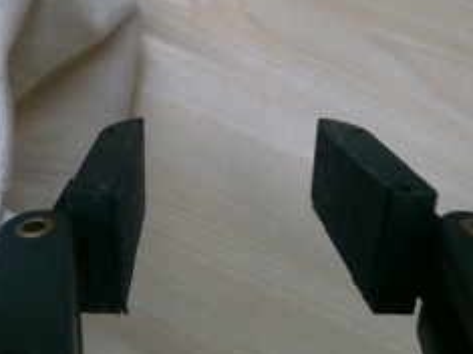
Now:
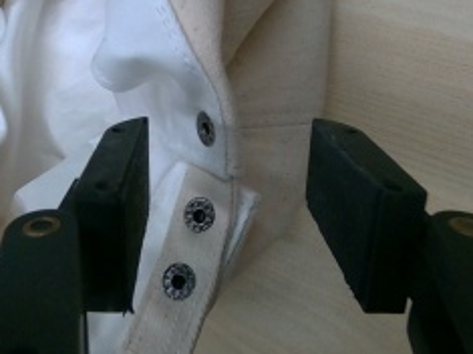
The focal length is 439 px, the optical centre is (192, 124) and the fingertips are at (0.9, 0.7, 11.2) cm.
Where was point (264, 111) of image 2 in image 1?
[54, 158]
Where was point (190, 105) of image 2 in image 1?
out of view
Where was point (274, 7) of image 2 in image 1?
[80, 65]
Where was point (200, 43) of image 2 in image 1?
out of view
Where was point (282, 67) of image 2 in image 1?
[80, 120]
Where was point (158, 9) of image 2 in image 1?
out of view
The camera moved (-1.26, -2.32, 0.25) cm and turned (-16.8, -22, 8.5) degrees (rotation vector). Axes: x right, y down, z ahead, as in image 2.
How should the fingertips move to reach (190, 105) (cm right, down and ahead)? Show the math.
In image 1: out of view, so can't triangulate
Depth ≈ 9.9 cm
Right of the camera = (x − centre x) × depth / focal length = (190 − 192) × 9.9 / 439 = 0.0 cm
Down from the camera = (y − centre y) × depth / focal length = (105 − 124) × 9.9 / 439 = -0.4 cm
Offset = (right, down, depth) − fingertips = (0.0, -0.4, 9.9) − (0.9, 0.7, 11.2) = (-0.9, -1.1, -1.3) cm
Would the fingertips close on that exact spot? maybe
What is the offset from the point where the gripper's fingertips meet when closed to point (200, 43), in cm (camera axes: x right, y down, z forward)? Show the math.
In image 1: out of view, so can't triangulate
Depth ≈ 9.0 cm
Right of the camera = (x − centre x) × depth / focal length = (200 − 192) × 9.0 / 439 = 0.2 cm
Down from the camera = (y − centre y) × depth / focal length = (43 − 124) × 9.0 / 439 = -1.7 cm
Offset = (right, down, depth) − fingertips = (0.2, -1.7, 9.0) − (0.9, 0.7, 11.2) = (-0.7, -2.4, -2.2) cm
Would the fingertips close on that exact spot? no
